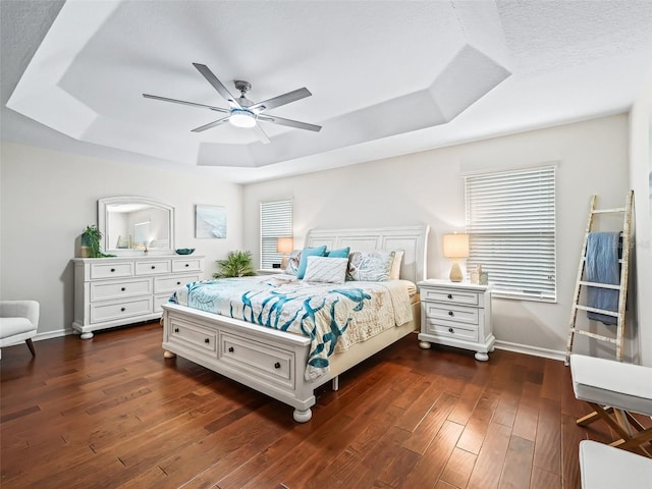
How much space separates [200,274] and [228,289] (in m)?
2.61

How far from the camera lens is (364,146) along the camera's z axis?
4.06 m

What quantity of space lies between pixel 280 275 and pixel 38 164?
351 cm

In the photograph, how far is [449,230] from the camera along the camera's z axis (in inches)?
158

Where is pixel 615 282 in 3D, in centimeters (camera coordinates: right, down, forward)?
(264, 35, 282)

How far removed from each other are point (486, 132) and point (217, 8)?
301 centimetres

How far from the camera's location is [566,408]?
2.32 m

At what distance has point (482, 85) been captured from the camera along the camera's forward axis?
2.69 m

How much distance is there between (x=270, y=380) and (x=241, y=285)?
4.03ft

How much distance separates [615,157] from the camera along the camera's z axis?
120 inches

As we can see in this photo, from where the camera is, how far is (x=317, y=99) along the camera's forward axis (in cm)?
333

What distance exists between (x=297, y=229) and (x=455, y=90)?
3464 mm

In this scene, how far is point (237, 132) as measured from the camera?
4379 mm

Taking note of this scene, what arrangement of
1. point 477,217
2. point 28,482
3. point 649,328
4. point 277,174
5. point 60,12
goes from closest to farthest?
point 28,482 < point 60,12 < point 649,328 < point 477,217 < point 277,174

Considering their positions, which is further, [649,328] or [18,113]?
[18,113]

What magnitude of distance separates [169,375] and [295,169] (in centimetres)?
358

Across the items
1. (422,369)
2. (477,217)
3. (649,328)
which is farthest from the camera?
(477,217)

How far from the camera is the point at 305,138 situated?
14.3ft

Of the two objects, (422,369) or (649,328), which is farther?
(422,369)

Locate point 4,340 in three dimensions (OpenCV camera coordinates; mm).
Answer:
(-3183, 953, 3059)

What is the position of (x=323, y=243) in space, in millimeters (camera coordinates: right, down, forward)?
(-42, -8, 5086)

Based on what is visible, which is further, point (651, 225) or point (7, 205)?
point (7, 205)

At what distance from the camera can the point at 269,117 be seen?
2.89m
